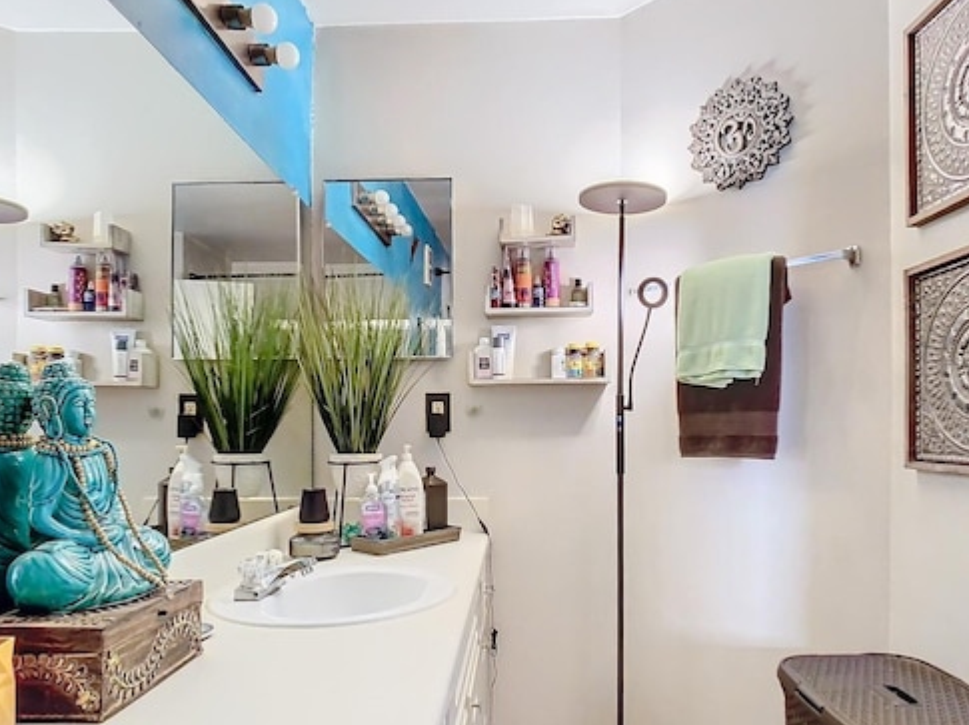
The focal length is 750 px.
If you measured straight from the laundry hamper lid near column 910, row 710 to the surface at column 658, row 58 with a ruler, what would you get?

about 175 centimeters

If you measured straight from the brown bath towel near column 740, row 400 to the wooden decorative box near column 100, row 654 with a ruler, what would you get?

about 146 centimeters

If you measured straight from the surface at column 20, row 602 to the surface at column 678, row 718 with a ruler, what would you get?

about 170 centimeters

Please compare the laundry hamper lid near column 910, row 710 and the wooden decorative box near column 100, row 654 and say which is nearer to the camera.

the wooden decorative box

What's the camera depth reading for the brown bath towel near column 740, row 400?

about 183 centimeters

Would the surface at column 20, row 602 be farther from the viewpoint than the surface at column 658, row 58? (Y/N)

N

